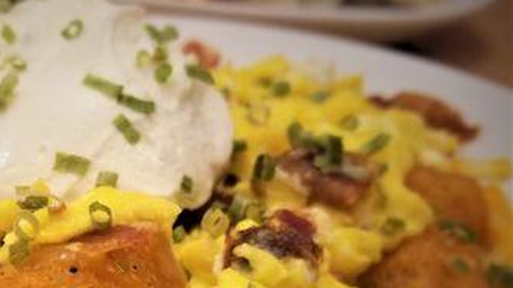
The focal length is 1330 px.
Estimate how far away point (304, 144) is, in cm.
24.0
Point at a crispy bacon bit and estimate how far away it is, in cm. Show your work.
Position in the image: (430, 113)
Edge pixels: (373, 96), (477, 132)
Size in the image = √((477 - 373)² + (132 - 96)²) = 110 px
True size ≈ 2.5 cm
Distance = focal length × true size / size in the image = 1330 × 2.5 / 110 = 30.2 cm
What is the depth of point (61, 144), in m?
0.223
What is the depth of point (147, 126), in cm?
22.5
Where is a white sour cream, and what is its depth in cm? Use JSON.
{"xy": [80, 107], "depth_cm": 22.6}
